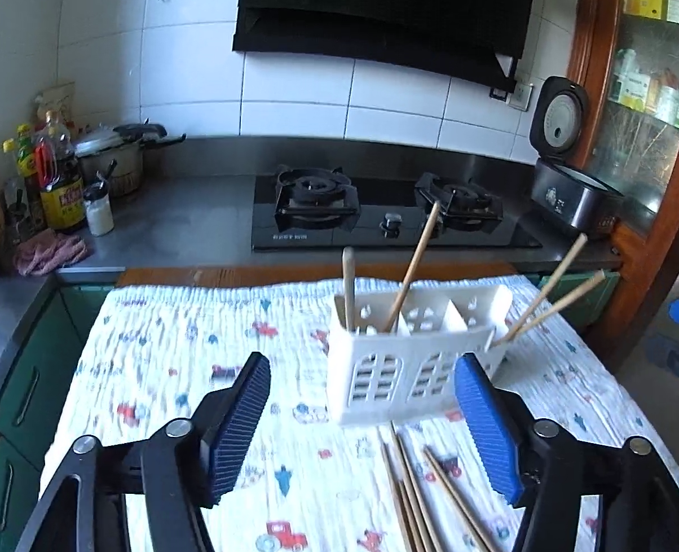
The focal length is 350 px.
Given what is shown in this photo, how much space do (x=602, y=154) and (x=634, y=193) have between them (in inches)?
7.96

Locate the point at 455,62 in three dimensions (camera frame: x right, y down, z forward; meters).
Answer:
(0.351, -0.664, 0.889)

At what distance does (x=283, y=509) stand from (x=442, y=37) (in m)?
1.162

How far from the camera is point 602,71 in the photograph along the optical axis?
83.8 cm

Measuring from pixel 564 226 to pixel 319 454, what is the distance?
97.6cm

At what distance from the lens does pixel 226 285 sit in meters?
0.547

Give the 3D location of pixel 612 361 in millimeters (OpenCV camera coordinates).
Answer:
(1041, 339, 1007)

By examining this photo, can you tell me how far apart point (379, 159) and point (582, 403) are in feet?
3.027

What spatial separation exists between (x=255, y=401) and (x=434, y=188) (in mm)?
952

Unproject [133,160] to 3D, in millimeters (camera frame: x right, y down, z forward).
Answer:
(-567, -309, 790)

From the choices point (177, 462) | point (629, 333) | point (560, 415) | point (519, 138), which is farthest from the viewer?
point (519, 138)

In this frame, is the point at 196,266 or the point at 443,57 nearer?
the point at 196,266

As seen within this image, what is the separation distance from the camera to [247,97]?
916mm

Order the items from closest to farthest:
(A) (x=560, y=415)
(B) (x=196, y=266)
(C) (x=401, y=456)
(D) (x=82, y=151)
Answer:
(C) (x=401, y=456) → (A) (x=560, y=415) → (B) (x=196, y=266) → (D) (x=82, y=151)

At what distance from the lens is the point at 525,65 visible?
3.156 ft

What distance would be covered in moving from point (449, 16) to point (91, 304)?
46.45 inches

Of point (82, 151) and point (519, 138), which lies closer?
point (82, 151)

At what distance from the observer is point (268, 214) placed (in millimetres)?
795

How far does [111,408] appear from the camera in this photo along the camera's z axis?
0.326m

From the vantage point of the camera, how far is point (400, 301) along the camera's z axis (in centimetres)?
33.1

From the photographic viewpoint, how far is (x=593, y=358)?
0.464 meters

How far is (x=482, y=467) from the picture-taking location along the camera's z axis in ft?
1.023

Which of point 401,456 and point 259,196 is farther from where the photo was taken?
point 259,196
